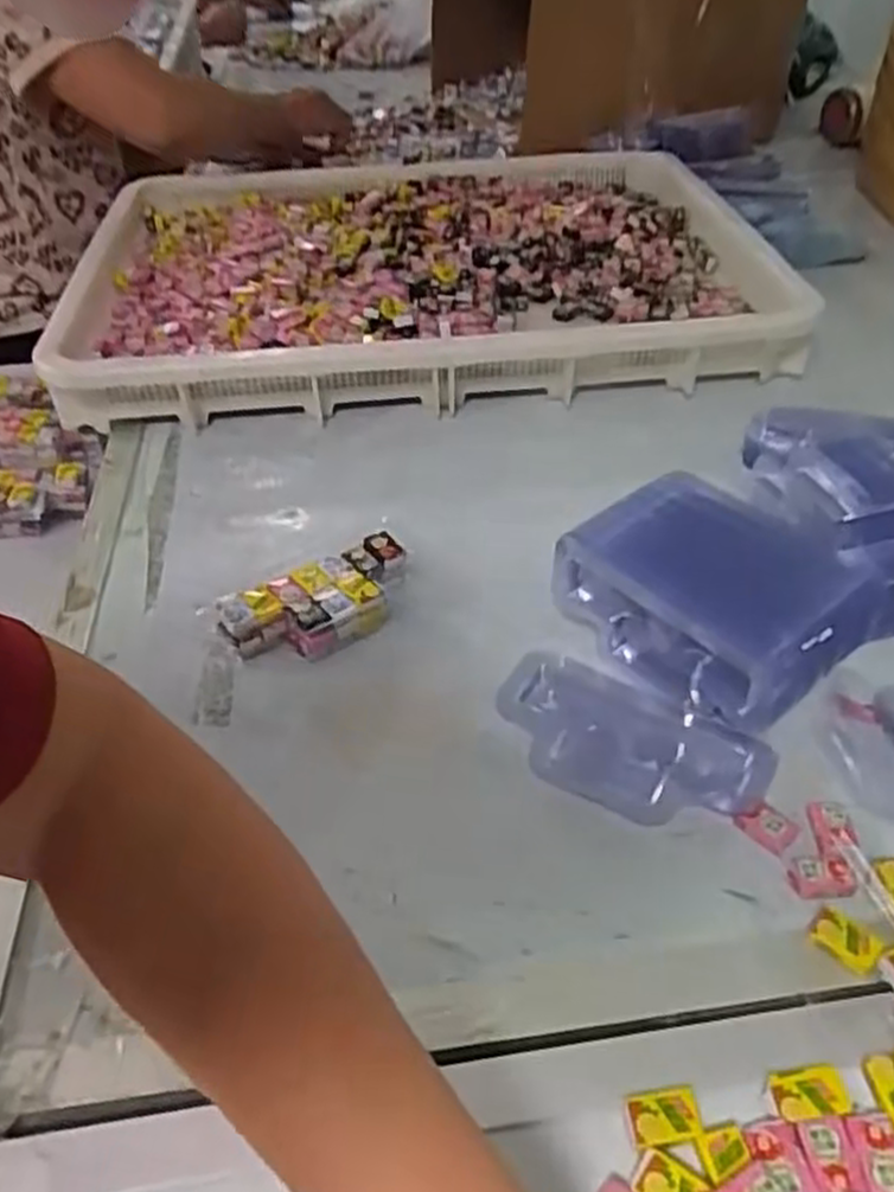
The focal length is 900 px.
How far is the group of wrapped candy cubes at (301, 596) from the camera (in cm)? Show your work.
Opposite edges: (219, 631), (406, 553)
Actual span ≈ 11.9 cm
Span in pixels = √((406 − 219)² + (631 − 553)²) = 203 px
Distance from the camera = focal length × actual span ÷ span in pixels = 900 × 11.9 ÷ 203 = 52.8 cm
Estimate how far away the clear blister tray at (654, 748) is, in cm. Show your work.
Opposite edges: (498, 689), (761, 802)
Actual span ≈ 14.5 cm
Span in pixels = √((761 − 498)² + (802 − 689)²) = 286 px
Distance from the camera = focal length × actual span ÷ span in pixels = 900 × 14.5 ÷ 286 = 45.6 cm
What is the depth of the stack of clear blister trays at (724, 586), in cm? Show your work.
Opposite edges: (570, 530), (844, 659)
Actual span ≈ 16.5 cm
Span in pixels = √((844 − 570)² + (659 − 530)²) = 303 px
Distance from the camera = focal length × actual span ÷ span in pixels = 900 × 16.5 ÷ 303 = 49.0 cm
